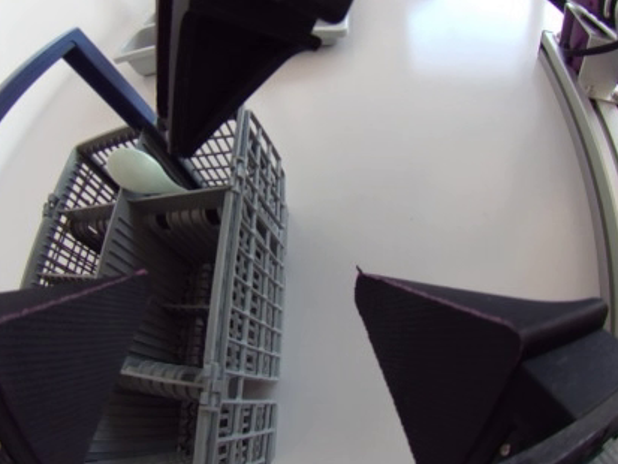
Q1. camera to the point at (136,33) distance pls
Answer in mm.
A1. 435

Q2. Which is at a greater distance from the camera, the point at (75,373) or the point at (11,228)?
A2. point at (11,228)

Q3. Which object, the point at (211,376) or the point at (379,208), has more distance to the camera?
A3. point at (379,208)

Q4. Is it the point at (117,324) or the point at (511,5) that's closer to the camera?
A4. point at (117,324)

Q5. I'd like to know the distance between the point at (136,33) and the point at (511,5). Answer in mm.
A5. 614

